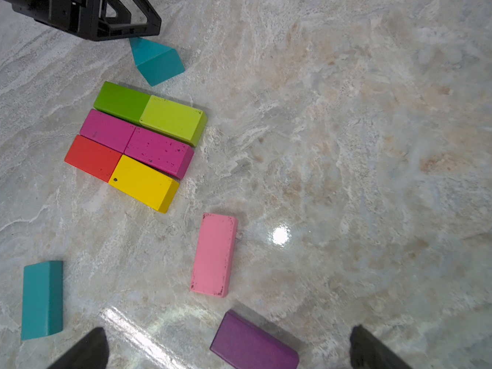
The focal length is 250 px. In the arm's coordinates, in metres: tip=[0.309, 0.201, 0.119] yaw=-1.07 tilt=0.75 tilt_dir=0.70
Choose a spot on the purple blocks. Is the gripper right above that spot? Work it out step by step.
Purple blocks: pixel (253, 353)
Spot straight below the gripper: (258, 305)
Error right in the image ≈ -0.002 m
Error up in the image ≈ -0.029 m
Image right, in the arm's axes = (cos(yaw), sin(yaw)) = (cos(-1.07), sin(-1.07)) = (0.480, -0.877)
Image up, in the arm's axes = (-sin(yaw), cos(yaw)) = (0.877, 0.480)
Move = error right × image right + error up × image up = -0.002 × (0.480, -0.877) + (-0.029) × (0.877, 0.480) = (-0.026, -0.012) m
Target = tip + move = (0.309, 0.201) + (-0.026, -0.012) = (0.283, 0.189) m
Length of the move = √((-0.026)² + (-0.012)²) = 0.029 m
Lined up (within 0.02 m)? 0.029 ≥ 0.02, so no
